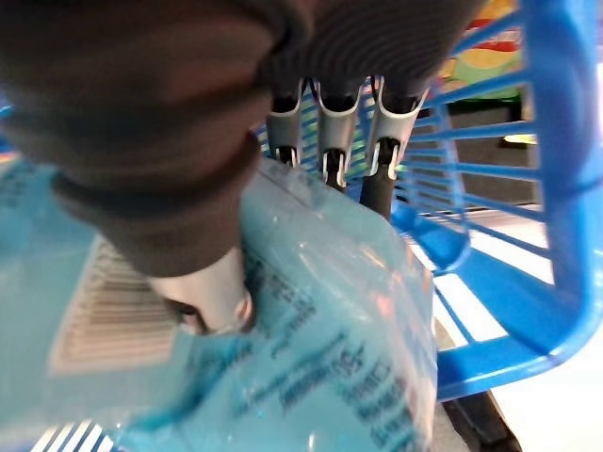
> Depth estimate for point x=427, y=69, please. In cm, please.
7.8
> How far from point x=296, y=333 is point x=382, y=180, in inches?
3.4
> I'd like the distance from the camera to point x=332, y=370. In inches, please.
3.3
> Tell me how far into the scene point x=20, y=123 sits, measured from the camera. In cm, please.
4.4
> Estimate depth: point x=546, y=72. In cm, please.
11.8
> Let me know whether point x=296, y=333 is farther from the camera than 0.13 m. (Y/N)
N
